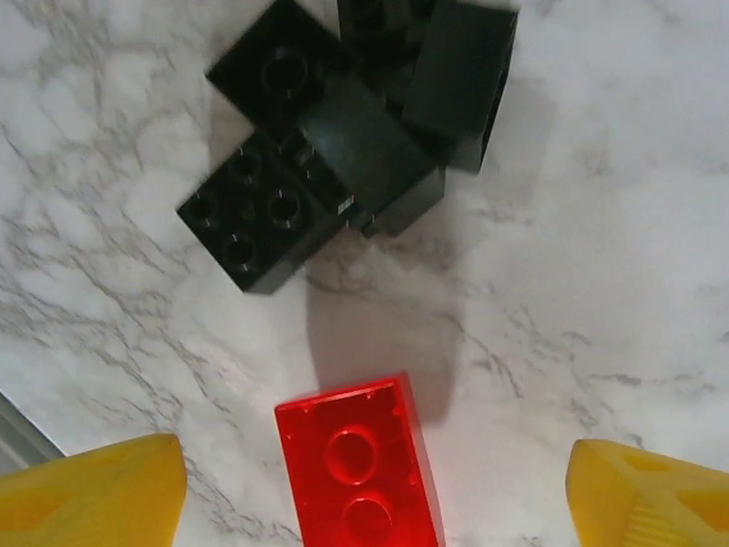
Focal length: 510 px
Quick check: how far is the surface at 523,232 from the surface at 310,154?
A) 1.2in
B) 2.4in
B) 2.4in
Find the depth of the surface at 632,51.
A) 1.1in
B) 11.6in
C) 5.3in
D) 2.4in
C) 5.3in
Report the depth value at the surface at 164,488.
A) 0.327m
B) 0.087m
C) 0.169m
B) 0.087m
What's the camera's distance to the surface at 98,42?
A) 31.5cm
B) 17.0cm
B) 17.0cm
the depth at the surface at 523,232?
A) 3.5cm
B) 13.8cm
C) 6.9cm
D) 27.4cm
B) 13.8cm
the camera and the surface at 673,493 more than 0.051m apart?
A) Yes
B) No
A) Yes
